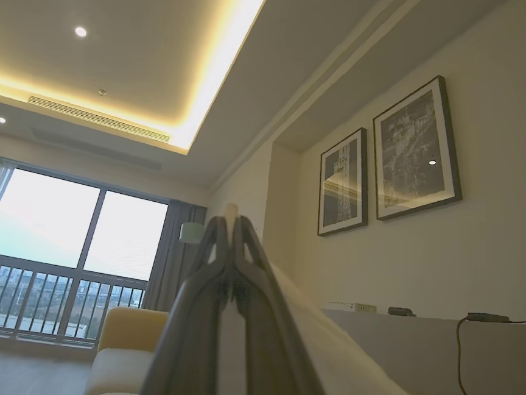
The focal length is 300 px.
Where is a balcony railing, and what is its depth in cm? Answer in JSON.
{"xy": [28, 293], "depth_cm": 340.3}
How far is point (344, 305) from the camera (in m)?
1.351
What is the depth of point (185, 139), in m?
3.266
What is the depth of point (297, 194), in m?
2.373
